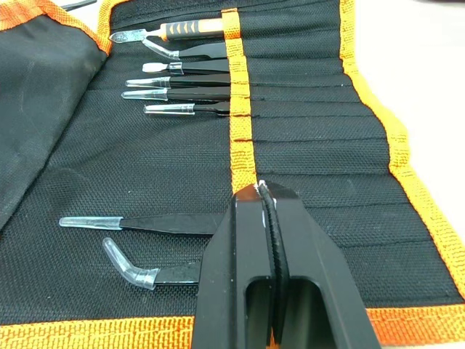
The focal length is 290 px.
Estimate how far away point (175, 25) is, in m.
0.179
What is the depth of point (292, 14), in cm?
17.4
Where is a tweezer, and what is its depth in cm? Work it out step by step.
Location: (219, 65)
Edge pixels: (142, 70), (228, 66)
Size in pixels = √((228 − 142)² + (70 − 66)²) = 86 px
Physical size ≈ 5.1 cm
Distance from the camera = focal length × physical size / size in pixels = 290 × 5.1 / 86 = 17.2 cm
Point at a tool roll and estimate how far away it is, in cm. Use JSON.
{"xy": [83, 153], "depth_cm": 13.2}
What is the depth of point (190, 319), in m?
0.084
